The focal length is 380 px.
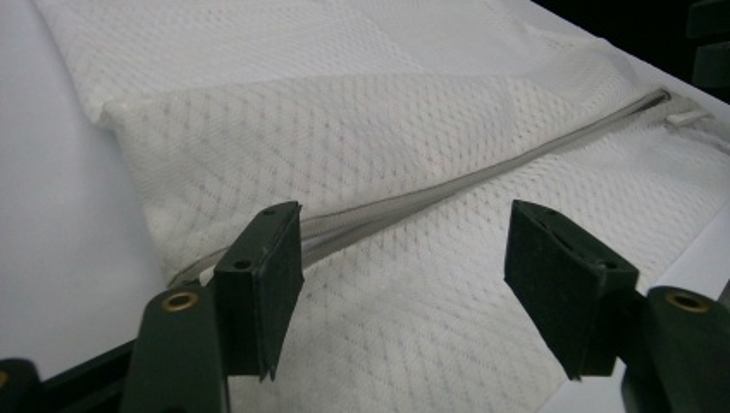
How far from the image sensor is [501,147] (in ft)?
0.620

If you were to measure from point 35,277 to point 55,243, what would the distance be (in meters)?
0.013

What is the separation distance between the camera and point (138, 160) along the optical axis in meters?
0.122

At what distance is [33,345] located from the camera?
0.335 ft

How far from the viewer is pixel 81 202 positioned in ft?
0.441

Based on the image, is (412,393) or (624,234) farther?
(624,234)

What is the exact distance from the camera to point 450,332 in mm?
132

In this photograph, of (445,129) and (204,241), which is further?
(445,129)

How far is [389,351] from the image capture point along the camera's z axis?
0.404ft

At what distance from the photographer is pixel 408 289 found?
0.141 meters

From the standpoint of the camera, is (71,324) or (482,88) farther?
(482,88)

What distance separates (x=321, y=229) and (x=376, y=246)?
0.027 meters

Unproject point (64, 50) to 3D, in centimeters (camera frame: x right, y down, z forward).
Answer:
(-15.2, -7.9, 18.8)

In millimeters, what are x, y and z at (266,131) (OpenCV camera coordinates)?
(-36, -27, 135)

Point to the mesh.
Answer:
(345,121)

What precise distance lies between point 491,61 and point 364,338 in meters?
0.254

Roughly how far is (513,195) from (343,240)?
0.095 m

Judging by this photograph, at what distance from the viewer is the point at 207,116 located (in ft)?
0.421
